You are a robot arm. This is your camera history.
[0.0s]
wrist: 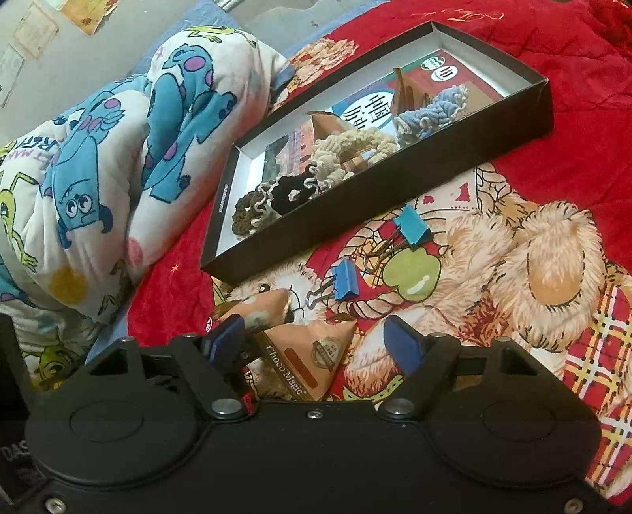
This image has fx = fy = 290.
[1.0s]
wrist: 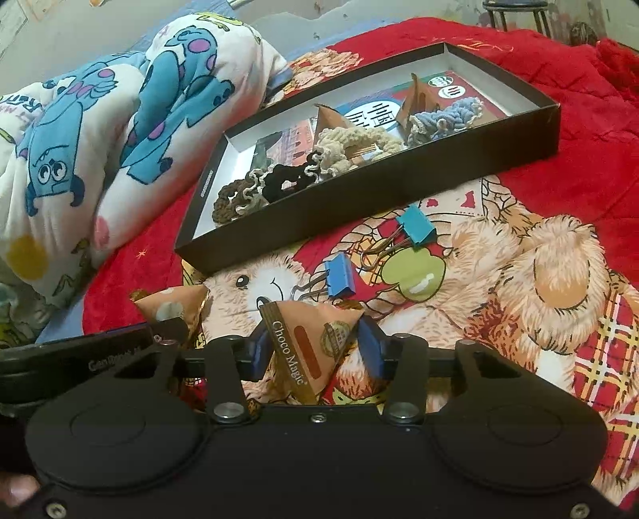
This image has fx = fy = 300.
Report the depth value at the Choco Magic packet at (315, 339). Around 12.2 cm.
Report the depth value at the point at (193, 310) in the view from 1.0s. Around 20.5 cm.
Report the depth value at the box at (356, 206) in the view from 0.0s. Around 20.2 cm.
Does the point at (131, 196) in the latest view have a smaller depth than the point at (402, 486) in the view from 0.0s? No.
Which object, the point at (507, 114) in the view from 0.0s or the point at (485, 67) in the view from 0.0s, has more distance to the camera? The point at (485, 67) in the view from 0.0s.
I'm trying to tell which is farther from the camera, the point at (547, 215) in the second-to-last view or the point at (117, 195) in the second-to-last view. The point at (117, 195) in the second-to-last view.
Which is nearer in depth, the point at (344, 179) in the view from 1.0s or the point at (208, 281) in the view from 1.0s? The point at (344, 179) in the view from 1.0s.
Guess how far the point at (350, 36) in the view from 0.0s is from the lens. Around 49.0 cm.
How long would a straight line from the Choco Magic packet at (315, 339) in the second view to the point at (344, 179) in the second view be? Around 10.3 cm.
